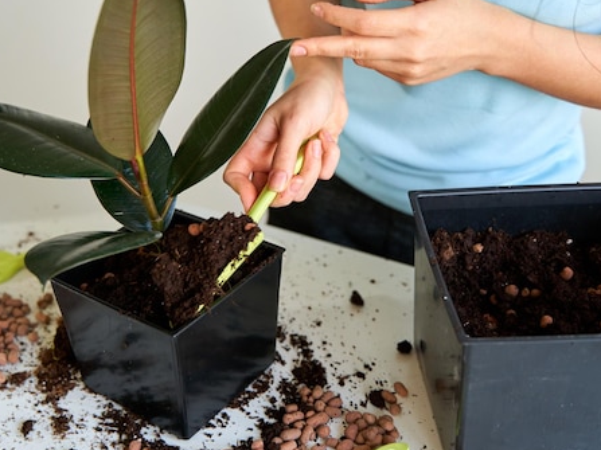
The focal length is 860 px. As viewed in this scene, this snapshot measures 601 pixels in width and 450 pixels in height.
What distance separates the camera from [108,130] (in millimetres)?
817

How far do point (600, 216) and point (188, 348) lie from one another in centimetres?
50

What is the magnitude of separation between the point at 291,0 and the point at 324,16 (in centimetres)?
26

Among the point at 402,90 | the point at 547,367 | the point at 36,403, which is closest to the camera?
the point at 547,367

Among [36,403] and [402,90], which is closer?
[36,403]

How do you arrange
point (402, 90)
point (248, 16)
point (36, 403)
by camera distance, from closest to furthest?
point (36, 403) → point (402, 90) → point (248, 16)

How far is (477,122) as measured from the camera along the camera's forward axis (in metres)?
1.21

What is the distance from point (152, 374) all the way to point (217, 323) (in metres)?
0.09

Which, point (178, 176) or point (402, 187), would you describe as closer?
point (178, 176)

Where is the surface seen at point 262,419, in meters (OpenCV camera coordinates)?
(-0.04, 0.22, 0.97)

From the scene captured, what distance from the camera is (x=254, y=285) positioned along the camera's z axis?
0.92 m

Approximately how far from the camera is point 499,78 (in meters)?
1.17

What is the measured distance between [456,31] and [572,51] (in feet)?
0.50

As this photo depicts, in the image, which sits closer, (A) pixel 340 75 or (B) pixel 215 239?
(B) pixel 215 239

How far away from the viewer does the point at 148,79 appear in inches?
32.0

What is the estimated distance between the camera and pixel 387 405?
990mm

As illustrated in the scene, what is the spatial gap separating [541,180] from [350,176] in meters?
0.28

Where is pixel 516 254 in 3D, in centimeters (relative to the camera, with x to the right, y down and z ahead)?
(24, 3, 98)

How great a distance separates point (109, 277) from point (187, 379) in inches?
5.7

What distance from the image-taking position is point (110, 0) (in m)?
0.77

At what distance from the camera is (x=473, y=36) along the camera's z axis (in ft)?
3.35

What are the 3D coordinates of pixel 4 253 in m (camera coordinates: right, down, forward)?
(-0.42, 0.04, 1.22)

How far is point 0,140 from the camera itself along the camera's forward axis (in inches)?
33.7
